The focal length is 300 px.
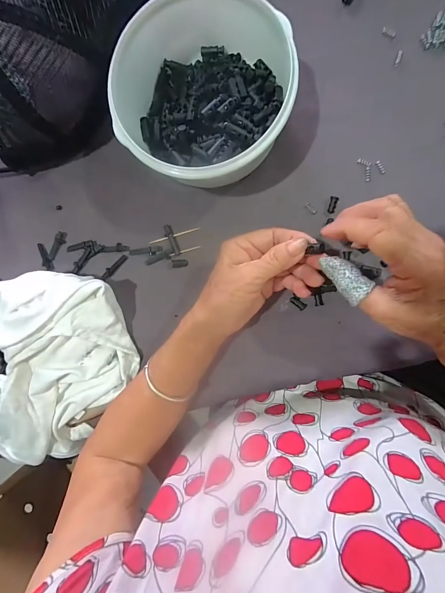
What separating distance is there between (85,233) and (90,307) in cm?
9.5

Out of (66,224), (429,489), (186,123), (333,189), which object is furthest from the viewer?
(333,189)

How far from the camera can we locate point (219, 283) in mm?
265

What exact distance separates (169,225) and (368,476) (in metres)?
0.286

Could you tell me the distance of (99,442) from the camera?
0.299 meters

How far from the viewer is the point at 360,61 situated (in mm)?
326

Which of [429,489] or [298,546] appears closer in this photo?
[298,546]

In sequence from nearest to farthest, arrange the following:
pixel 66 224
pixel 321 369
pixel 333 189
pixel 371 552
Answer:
1. pixel 371 552
2. pixel 321 369
3. pixel 66 224
4. pixel 333 189

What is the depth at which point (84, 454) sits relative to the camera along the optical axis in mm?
302

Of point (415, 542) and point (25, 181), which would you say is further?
point (25, 181)

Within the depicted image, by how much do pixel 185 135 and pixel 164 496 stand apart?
0.327 meters

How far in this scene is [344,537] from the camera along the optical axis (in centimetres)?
17.8

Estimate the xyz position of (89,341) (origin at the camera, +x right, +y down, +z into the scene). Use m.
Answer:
(-0.140, 0.047, 0.320)

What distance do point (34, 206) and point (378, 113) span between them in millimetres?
411

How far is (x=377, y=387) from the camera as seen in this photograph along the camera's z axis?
1.166ft

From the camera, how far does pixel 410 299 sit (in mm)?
216

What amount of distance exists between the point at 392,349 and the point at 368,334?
28mm

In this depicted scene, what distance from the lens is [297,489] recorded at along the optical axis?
0.227 meters

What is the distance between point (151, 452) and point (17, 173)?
1.131ft

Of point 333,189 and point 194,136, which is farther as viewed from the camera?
point 333,189

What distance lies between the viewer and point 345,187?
0.387m

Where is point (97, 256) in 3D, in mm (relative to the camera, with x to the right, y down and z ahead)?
(-144, -47, 346)

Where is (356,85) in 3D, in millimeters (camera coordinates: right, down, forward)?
(154, -242, 338)
